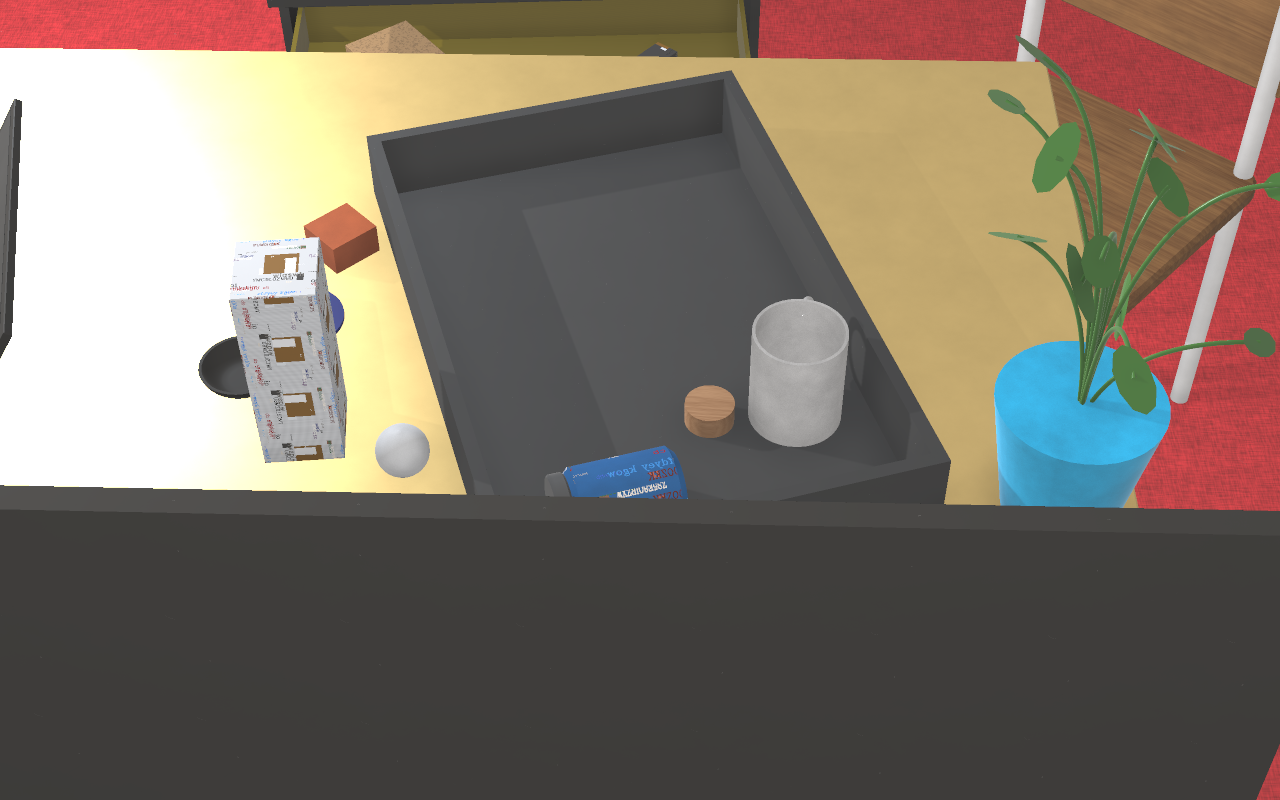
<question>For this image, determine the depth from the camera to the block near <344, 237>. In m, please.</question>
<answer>1.87</answer>
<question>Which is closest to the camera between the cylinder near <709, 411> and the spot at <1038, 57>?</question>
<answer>spot at <1038, 57></answer>
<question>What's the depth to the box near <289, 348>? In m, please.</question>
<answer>1.60</answer>
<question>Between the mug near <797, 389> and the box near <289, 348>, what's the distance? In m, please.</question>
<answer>0.45</answer>
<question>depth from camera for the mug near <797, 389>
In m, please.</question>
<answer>1.65</answer>
